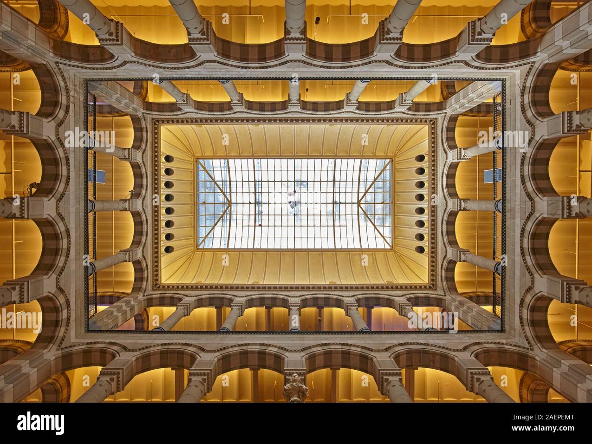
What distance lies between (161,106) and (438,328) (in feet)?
75.9

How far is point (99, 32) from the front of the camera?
12.4 m

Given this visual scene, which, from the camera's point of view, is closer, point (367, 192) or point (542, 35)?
point (542, 35)

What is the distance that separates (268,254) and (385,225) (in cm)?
981

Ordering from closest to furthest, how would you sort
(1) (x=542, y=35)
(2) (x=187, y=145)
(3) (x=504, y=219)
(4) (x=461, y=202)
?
(1) (x=542, y=35) < (3) (x=504, y=219) < (4) (x=461, y=202) < (2) (x=187, y=145)

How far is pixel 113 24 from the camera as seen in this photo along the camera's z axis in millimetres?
12643

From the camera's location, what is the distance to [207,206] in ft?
85.3

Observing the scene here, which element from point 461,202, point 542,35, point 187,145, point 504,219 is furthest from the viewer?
point 187,145

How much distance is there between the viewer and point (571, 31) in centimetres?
1144

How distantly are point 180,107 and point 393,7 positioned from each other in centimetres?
1312

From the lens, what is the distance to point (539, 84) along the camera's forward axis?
44.7 ft

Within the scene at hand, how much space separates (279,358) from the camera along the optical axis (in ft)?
47.7

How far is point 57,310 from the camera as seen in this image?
14405mm

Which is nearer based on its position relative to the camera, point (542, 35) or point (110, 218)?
point (542, 35)

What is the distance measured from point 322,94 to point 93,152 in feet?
44.8

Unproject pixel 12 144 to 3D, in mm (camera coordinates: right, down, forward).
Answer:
(-14071, -3833, 15614)

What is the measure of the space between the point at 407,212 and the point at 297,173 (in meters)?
9.21

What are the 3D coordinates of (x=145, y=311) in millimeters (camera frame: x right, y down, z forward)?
(-10315, 6110, 21522)

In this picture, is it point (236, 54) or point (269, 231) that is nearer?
point (236, 54)

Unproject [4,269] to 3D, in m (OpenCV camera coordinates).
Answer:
(-15.27, 2.47, 16.49)

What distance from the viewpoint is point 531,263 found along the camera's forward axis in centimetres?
1417

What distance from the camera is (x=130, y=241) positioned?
22256mm

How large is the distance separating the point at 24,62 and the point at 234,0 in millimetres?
10014
